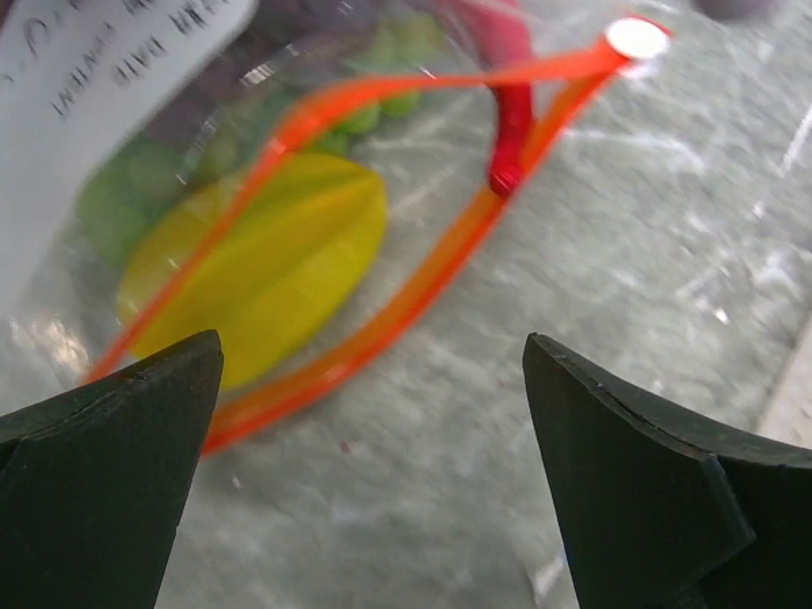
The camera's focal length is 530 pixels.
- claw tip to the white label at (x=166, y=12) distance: 0.095 metres.
